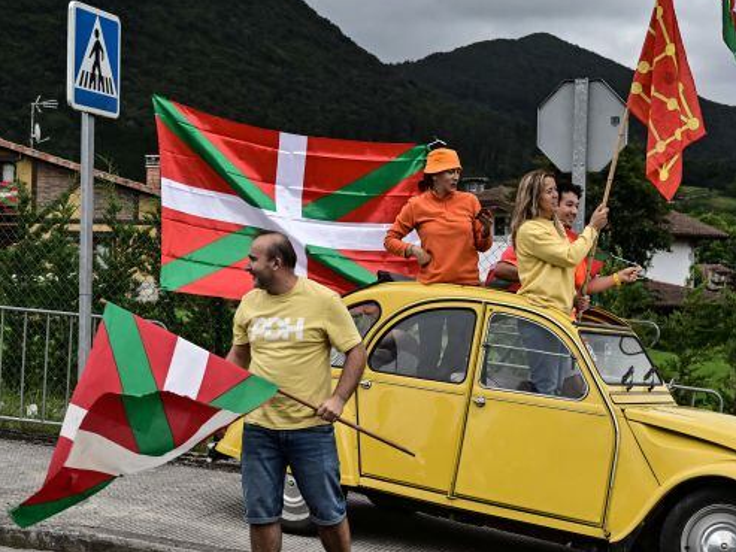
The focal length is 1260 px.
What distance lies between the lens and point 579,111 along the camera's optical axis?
31.2ft

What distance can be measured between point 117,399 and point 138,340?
0.31 meters

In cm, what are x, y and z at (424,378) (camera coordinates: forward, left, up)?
(763, -34, -62)

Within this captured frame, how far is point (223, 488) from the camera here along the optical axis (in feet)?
31.1

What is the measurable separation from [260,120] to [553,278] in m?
72.0

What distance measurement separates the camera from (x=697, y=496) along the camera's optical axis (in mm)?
6812

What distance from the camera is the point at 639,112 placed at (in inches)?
354

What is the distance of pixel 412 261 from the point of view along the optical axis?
9.06m

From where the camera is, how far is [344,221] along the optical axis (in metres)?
10.3

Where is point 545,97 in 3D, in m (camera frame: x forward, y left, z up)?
(9.75, -1.39, 1.39)

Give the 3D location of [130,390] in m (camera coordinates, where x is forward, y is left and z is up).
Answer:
(6.29, 1.16, -0.56)

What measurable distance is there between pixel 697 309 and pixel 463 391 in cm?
552

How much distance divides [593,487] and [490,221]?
2.30 m

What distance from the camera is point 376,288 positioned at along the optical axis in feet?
26.4

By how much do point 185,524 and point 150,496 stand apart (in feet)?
3.09

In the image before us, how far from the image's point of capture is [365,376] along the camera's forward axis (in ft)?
25.6

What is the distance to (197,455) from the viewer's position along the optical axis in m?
10.6

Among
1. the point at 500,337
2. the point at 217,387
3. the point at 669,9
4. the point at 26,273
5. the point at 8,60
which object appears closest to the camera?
the point at 217,387

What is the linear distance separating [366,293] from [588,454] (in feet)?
6.01

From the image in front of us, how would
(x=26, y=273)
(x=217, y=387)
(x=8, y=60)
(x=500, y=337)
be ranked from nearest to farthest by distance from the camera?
(x=217, y=387), (x=500, y=337), (x=26, y=273), (x=8, y=60)

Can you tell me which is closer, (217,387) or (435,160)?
(217,387)

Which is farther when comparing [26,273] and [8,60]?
[8,60]

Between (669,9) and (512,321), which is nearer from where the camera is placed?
(512,321)
